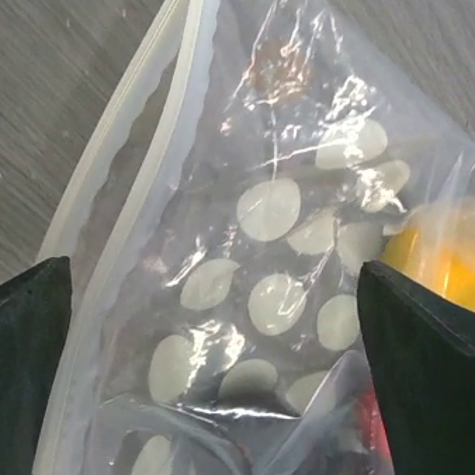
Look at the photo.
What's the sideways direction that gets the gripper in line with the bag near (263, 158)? right
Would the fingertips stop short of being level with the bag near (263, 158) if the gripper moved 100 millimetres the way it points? nope
